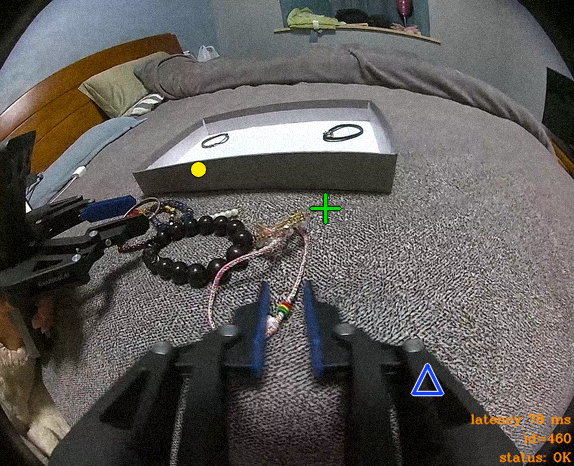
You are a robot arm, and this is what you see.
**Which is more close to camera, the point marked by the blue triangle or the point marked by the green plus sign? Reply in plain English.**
Closer: the point marked by the blue triangle

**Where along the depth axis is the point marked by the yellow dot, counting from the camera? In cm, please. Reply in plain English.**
That's 19.7 cm.

